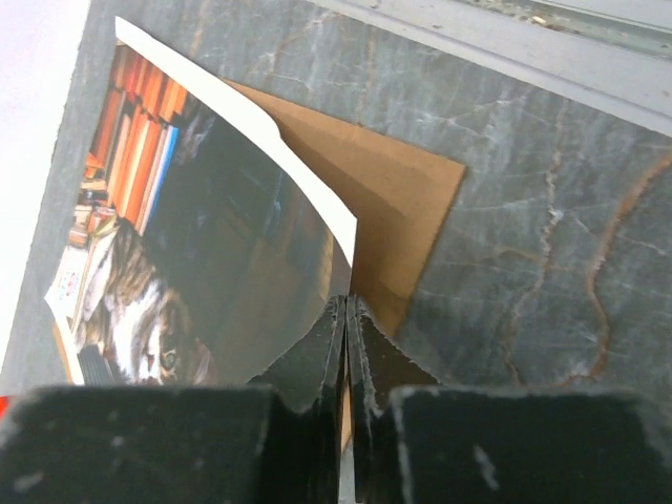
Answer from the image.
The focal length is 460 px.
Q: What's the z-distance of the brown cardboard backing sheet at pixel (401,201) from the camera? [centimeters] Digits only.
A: 15.6
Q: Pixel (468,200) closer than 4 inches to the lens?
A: No
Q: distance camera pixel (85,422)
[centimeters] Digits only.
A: 3.3
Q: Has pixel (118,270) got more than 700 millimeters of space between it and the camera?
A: No
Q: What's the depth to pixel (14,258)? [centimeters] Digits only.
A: 65.3
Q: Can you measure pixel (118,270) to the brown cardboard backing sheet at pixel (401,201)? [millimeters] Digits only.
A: 280
